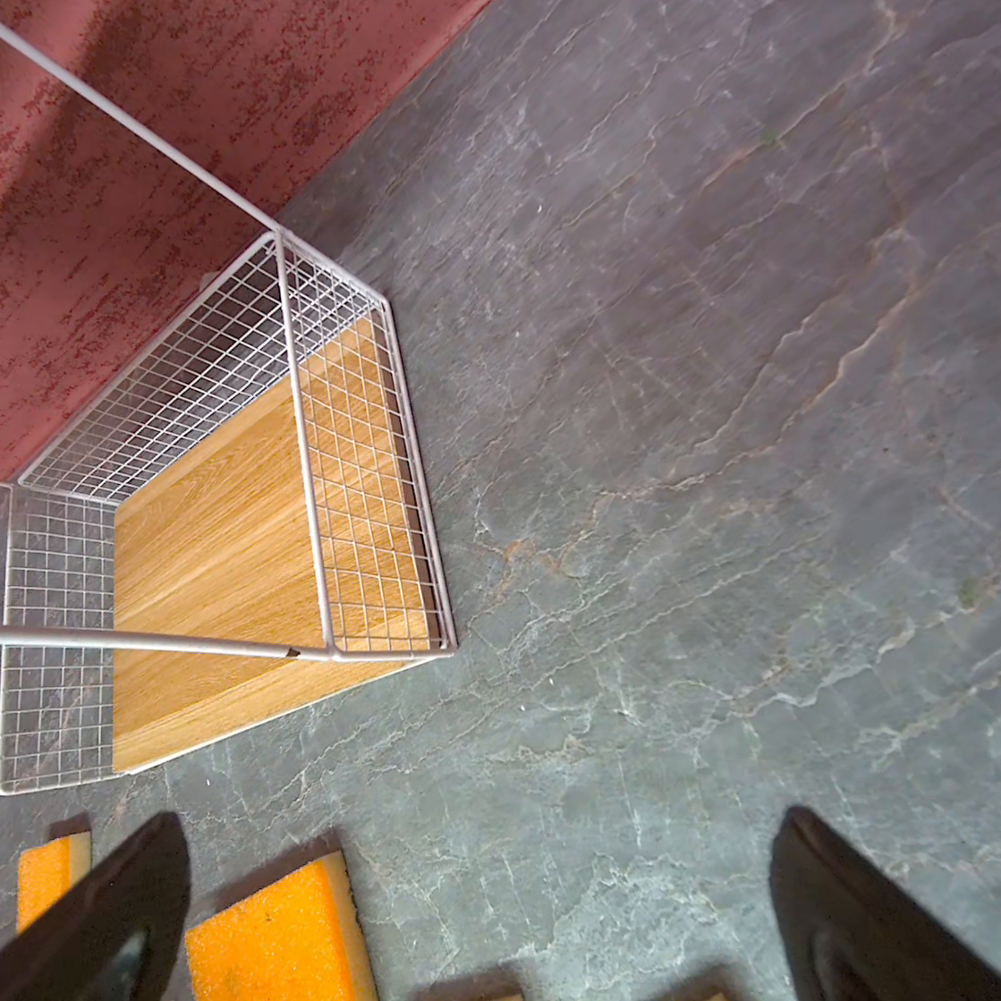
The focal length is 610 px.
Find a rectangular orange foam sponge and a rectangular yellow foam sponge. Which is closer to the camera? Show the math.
Rectangular orange foam sponge: pixel (55, 866), depth ≈ 43.8 cm
Rectangular yellow foam sponge: pixel (281, 974), depth ≈ 29.4 cm
Compare the depths: 29.4 < 43.8
Answer: rectangular yellow foam sponge
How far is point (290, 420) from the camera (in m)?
0.378
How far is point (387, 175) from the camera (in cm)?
38.1
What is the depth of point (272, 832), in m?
0.344
